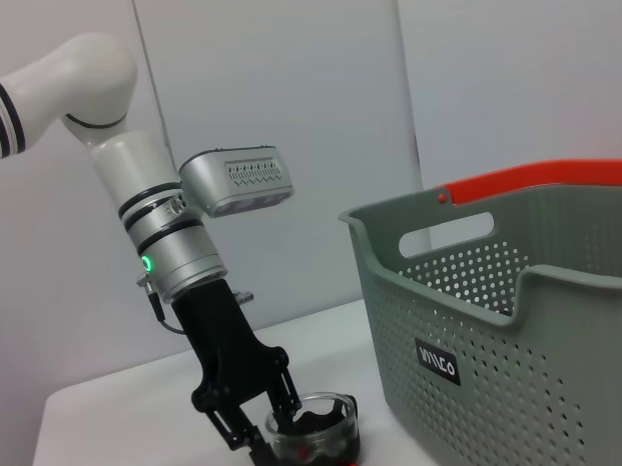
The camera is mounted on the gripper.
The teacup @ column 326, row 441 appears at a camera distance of 19.5 in.
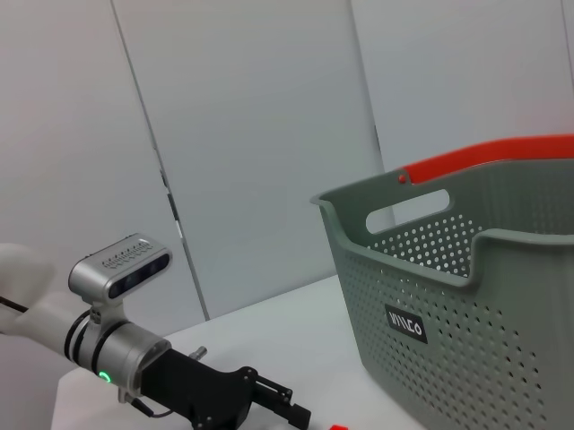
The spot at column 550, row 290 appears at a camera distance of 11.4 in.
